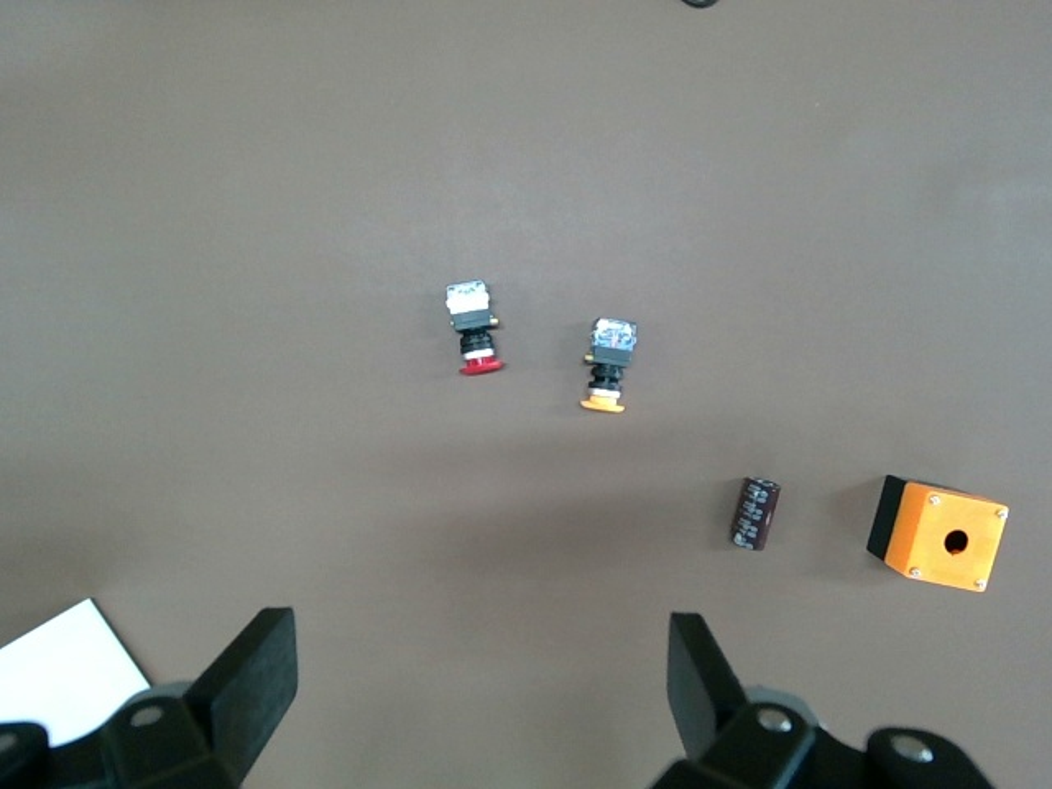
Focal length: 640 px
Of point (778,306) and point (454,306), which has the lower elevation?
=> point (778,306)
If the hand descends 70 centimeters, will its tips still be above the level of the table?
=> no
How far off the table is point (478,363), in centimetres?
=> 2.5 centimeters
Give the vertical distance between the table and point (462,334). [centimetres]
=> 1.6 centimeters
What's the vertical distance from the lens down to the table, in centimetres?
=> 57.8 centimeters
